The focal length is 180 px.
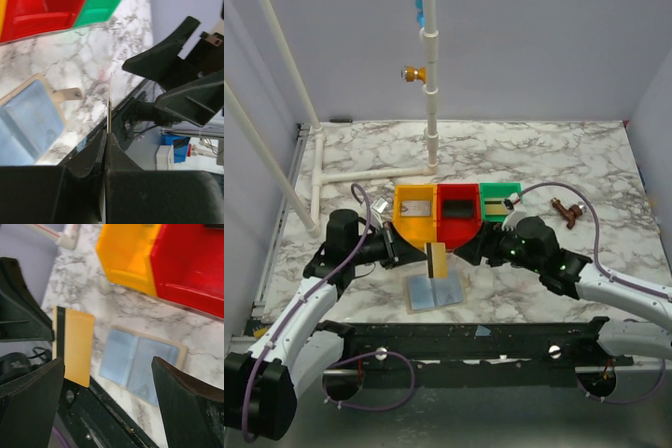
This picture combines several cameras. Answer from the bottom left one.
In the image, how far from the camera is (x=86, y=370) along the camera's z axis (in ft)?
0.65

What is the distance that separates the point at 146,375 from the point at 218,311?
5.55 inches

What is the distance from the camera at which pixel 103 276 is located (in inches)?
15.94

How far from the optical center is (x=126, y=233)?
31.4cm

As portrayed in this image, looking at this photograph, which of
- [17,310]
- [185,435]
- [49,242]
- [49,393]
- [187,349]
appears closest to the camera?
[185,435]

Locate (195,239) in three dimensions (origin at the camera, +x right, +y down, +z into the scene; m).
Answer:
(0.112, -0.129, 0.243)

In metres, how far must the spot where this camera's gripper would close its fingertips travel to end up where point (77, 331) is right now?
0.06

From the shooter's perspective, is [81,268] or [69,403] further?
[81,268]

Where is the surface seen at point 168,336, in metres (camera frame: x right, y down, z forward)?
(0.086, 0.001, 0.277)

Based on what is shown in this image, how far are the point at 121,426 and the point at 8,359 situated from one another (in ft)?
0.92

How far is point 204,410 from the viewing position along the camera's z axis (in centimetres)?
6.2

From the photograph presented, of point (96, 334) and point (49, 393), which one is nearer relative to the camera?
point (49, 393)

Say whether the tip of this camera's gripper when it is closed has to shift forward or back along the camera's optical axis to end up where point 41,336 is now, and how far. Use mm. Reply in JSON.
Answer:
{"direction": "forward", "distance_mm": 61}

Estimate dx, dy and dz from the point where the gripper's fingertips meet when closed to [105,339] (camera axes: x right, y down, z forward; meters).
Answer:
(-0.010, -0.013, 0.230)

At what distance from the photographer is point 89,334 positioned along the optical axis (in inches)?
7.32

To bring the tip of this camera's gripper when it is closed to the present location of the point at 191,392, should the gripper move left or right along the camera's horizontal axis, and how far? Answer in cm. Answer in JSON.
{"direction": "right", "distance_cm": 3.6}

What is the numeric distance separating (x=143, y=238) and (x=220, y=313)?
210mm

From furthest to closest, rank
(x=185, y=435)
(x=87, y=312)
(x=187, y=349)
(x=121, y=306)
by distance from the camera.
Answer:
(x=87, y=312) > (x=121, y=306) > (x=187, y=349) > (x=185, y=435)

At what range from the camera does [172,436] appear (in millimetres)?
96

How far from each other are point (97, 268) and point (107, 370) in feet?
0.77

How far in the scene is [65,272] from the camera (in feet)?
1.74

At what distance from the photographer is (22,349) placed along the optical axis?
2.247 feet

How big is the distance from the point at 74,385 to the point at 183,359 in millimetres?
273

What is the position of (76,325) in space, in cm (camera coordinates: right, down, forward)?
(-3.7, -1.0, 19.0)

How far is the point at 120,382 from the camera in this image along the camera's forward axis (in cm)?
32.6

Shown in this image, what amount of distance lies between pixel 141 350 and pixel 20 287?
0.20 meters

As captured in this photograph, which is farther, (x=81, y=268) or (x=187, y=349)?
(x=81, y=268)
